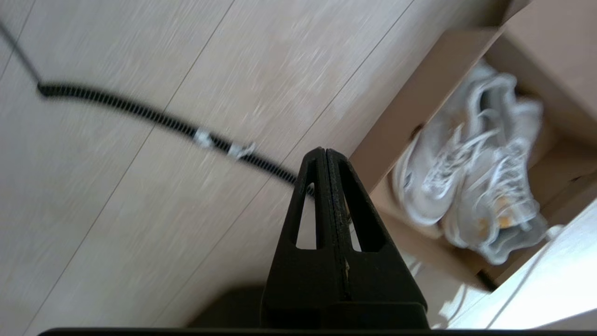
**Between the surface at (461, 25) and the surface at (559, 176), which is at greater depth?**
Seen from the camera, of the surface at (461, 25) and the surface at (559, 176) the further one is the surface at (559, 176).

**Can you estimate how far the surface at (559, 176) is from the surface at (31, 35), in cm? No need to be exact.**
The distance separating the surface at (31, 35) and the surface at (559, 176) is roughly 87 centimetres.

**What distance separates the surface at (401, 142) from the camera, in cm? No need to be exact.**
The picture puts the surface at (401, 142) at a depth of 43 centimetres.

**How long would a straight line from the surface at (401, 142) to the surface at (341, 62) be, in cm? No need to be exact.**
The segment joining the surface at (401, 142) and the surface at (341, 62) has a length of 16 centimetres.

